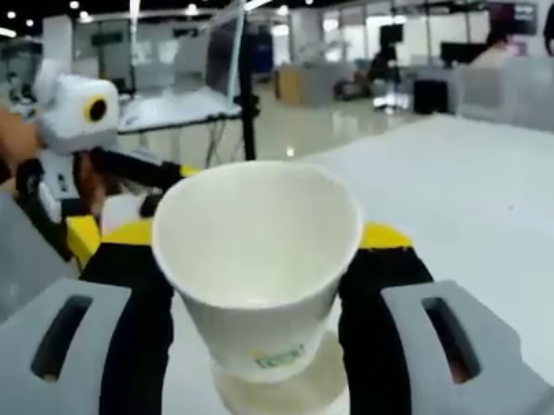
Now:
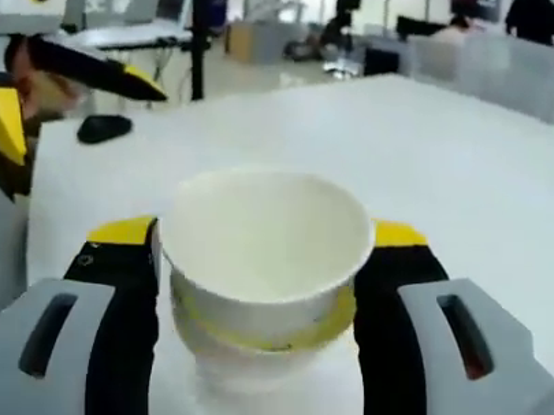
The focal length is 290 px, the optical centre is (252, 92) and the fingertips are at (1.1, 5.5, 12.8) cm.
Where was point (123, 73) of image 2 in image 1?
[180, 174]
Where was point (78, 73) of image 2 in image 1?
[138, 176]
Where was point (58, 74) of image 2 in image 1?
[119, 176]
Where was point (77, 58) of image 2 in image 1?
[136, 163]
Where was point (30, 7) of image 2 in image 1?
[87, 127]
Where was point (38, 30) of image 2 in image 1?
[97, 144]
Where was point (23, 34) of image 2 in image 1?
[85, 150]
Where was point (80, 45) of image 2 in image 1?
[136, 136]
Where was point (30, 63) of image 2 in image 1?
[93, 169]
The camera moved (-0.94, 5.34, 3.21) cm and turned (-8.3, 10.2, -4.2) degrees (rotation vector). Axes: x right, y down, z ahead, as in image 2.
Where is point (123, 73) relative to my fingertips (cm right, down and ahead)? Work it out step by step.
Match in image 1: (180, 174)
Lens distortion: too large to triangulate
Depth ~ 23.9 cm
Right of the camera ~ -11.4 cm
Down from the camera ~ -1.7 cm
From the fingertips = (right, down, depth) - fingertips = (-11.4, -1.7, 23.9) - (1.1, 5.5, 12.8) = (-12.5, -7.2, 11.1) cm
Between the fingers? no
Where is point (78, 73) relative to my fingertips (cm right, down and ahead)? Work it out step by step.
Match in image 1: (138, 176)
Lens distortion: too large to triangulate
Depth ~ 22.1 cm
Right of the camera ~ -15.3 cm
Down from the camera ~ -1.7 cm
From the fingertips = (right, down, depth) - fingertips = (-15.3, -1.7, 22.1) - (1.1, 5.5, 12.8) = (-16.4, -7.2, 9.3) cm
Between the fingers? no
